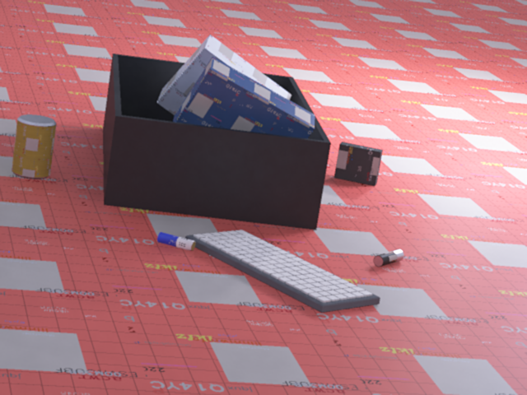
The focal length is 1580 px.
I need the width of the box at 358,164. Measure in m. Round it. Just the number.

0.1

Does the can at 34,146 measure less than 0.2 metres from side to side? Return a boolean.

true

Which would the camera see as farther away: the battery at 389,257 or the box at 358,164?

box

